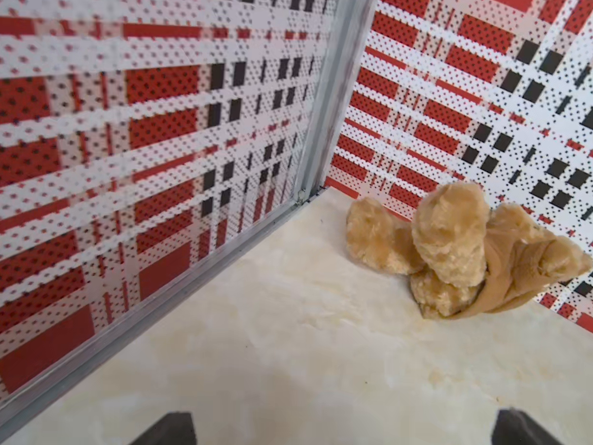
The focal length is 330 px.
(1) What's the distance from my viewpoint to point (350,147), in mm? Tell me briefly.
Solution: 567 mm from the camera.
(2) Which one is closer up, point (542,50) or point (122,56)? Answer in a sentence.
Solution: It looks like point (122,56) is nearer.
(3) Tell me how far into the scene point (63,284) sits, measured from the camera. Report lengths in mm. Answer in a sentence.
Solution: Its depth is about 280 mm.
